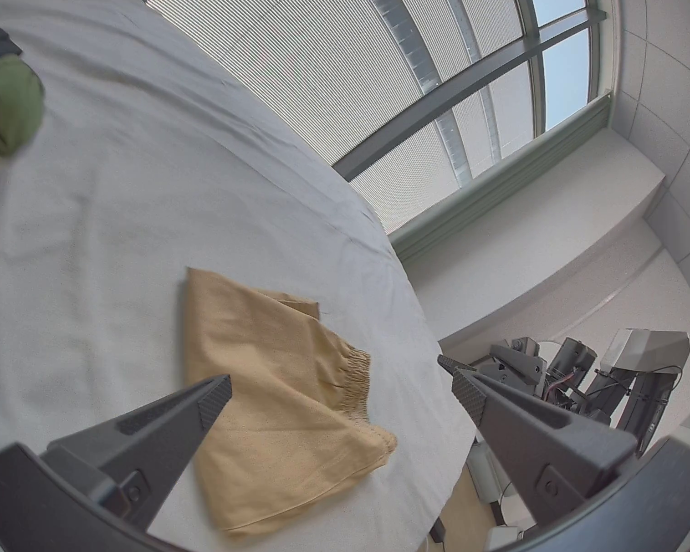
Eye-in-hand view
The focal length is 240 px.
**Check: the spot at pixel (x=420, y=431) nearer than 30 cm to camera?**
no

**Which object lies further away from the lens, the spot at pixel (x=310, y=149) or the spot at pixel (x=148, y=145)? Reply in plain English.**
The farther one is the spot at pixel (x=310, y=149).

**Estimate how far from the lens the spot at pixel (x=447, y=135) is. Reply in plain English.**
132.9 cm, roughly.

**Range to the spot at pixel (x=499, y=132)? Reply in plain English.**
Depth: 139.6 cm.

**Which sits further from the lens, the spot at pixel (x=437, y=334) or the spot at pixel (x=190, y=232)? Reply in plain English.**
Looks like the spot at pixel (x=437, y=334).

